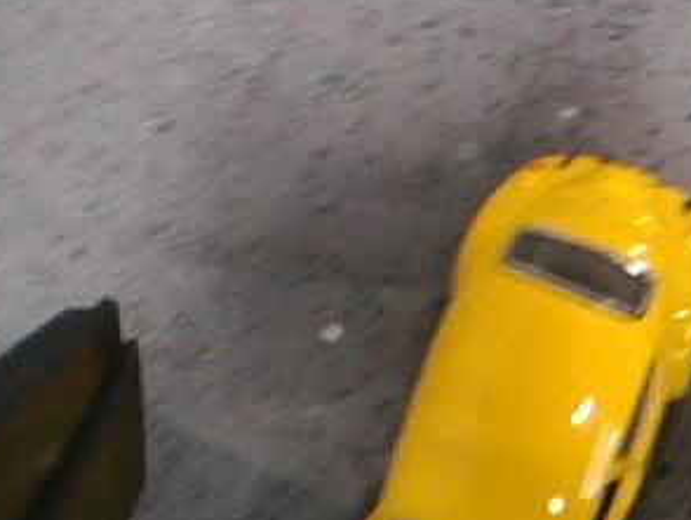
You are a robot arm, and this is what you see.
i need the depth for the spot at (250, 511)
[1] 15.7 centimetres [2] 38.5 centimetres [3] 24.5 centimetres
3
Give me the range from the camera to the spot at (264, 111).
[1] 40.2 centimetres [2] 25.0 centimetres
2
Which of these is closer to the viewer: the spot at (198, 401) or the spot at (15, 391)?
[1] the spot at (198, 401) [2] the spot at (15, 391)
2
i need the depth for the spot at (64, 95)
[1] 14.7 centimetres [2] 26.5 centimetres
2
